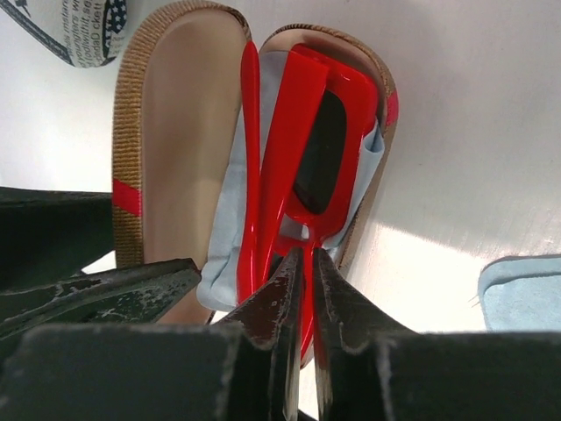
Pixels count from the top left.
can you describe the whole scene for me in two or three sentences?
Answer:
an open brown case lies on a white surface, with red-framed dark-lensed glasses and a pale grey-blue cloth inside it. a black gripper reaches in from the bottom and left of the view. part of a light item with dark markings shows at the top left, and a pale grey-blue item sits at the right edge.
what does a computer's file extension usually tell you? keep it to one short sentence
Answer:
it usually tells you what type of file it is.
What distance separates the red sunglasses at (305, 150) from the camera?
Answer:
Approx. 13.4 cm
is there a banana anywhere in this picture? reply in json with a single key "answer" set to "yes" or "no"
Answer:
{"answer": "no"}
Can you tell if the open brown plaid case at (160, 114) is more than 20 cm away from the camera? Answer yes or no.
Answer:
No
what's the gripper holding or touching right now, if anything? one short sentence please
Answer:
its fingertips look to be touching the red-framed glasses.
